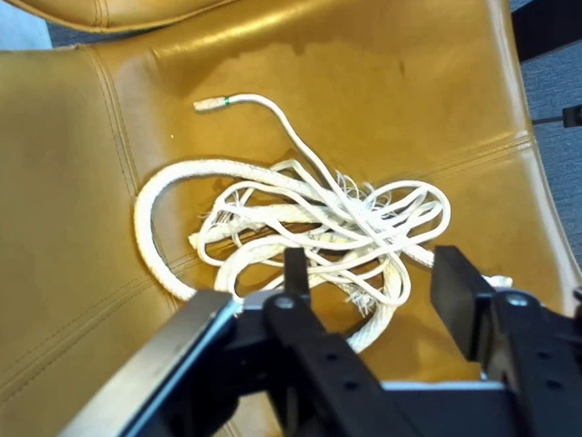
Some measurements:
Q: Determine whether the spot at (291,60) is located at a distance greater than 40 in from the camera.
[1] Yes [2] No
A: 2
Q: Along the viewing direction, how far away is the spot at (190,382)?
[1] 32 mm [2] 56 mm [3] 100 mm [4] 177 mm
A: 3
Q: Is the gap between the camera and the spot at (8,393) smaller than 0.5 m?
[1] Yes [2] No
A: 1
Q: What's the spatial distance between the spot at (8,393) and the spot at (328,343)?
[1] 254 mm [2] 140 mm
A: 1
